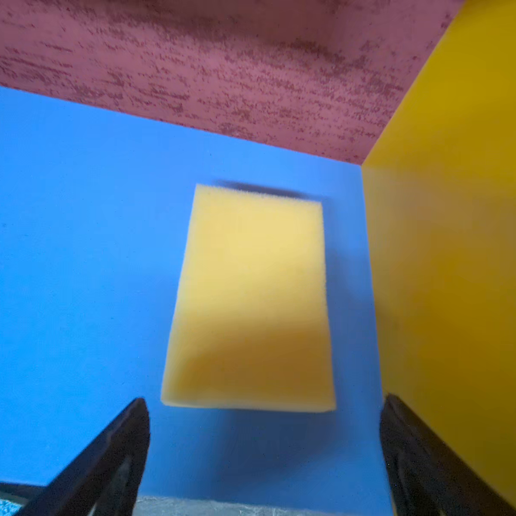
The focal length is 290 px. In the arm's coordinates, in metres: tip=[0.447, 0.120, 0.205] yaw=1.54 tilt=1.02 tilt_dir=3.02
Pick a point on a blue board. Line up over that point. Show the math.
Blue board: at (9, 268)
Spot straight below the gripper: (242, 424)
Gap right in the image: about -0.120 m
Gap up in the image: about 0.065 m
Image right, in the arm's axes = (cos(yaw), sin(yaw)) = (cos(1.54), sin(1.54)) = (0.031, 1.000)
Image up, in the arm's axes = (-sin(yaw), cos(yaw)) = (-1.000, 0.031)
Move = gap right * image right + gap up * image up = -0.120 * (0.031, 1.000) + 0.065 * (-1.000, 0.031) = (-0.069, -0.118) m
Goal = tip + move = (0.447, 0.120) + (-0.069, -0.118) = (0.378, 0.002) m
Length of the move = sqrt((-0.069)^2 + (-0.118)^2) = 0.137 m
Lined up to begin with (within 0.02 m)? 0.137 >= 0.02, so no
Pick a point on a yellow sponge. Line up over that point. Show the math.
Yellow sponge: at (251, 295)
Spot straight below the gripper: (242, 424)
Gap right in the image: about 0.000 m
Gap up in the image: about 0.049 m
Image right, in the arm's axes = (cos(yaw), sin(yaw)) = (cos(1.54), sin(1.54)) = (0.031, 1.000)
Image up, in the arm's axes = (-sin(yaw), cos(yaw)) = (-1.000, 0.031)
Move = gap right * image right + gap up * image up = 0.000 * (0.031, 1.000) + 0.049 * (-1.000, 0.031) = (-0.049, 0.002) m
Goal = tip + move = (0.447, 0.120) + (-0.049, 0.002) = (0.398, 0.122) m
Length of the move = sqrt((-0.049)^2 + 0.002^2) = 0.049 m
Lined up to begin with (within 0.02 m)? 0.049 >= 0.02, so no
